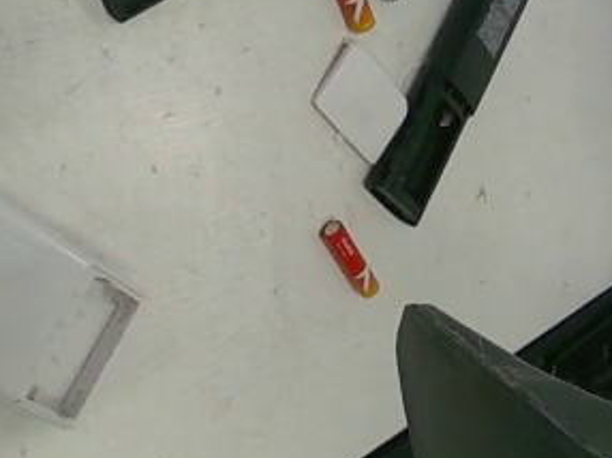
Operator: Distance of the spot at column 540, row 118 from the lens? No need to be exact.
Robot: 48cm.
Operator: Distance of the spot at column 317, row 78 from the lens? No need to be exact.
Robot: 35cm.
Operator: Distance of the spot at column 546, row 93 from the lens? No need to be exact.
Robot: 48cm.
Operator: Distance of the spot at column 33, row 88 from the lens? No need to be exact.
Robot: 26cm.
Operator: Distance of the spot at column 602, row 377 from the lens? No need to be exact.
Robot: 57cm.
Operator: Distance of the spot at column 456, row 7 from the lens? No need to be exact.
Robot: 41cm.
